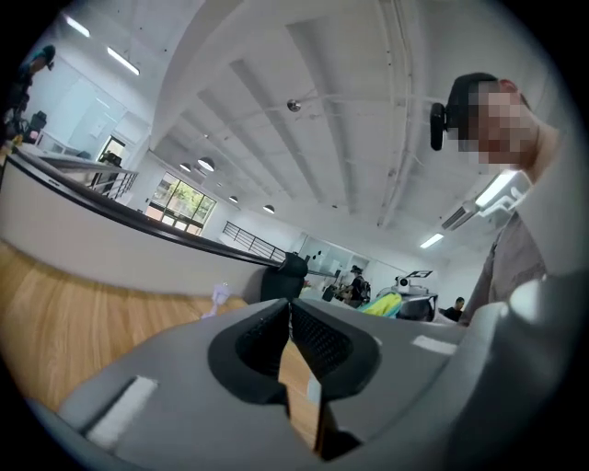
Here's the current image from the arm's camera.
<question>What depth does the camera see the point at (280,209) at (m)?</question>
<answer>6.43 metres, roughly.</answer>
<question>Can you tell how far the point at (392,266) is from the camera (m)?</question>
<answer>About 4.18 metres.</answer>
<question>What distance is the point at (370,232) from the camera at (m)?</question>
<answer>Roughly 4.95 metres from the viewpoint.</answer>
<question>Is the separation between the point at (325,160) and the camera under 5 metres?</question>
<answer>Yes.</answer>
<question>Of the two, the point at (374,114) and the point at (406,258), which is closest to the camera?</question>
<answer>The point at (374,114) is in front.</answer>
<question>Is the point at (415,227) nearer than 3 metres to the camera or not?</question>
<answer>No.</answer>
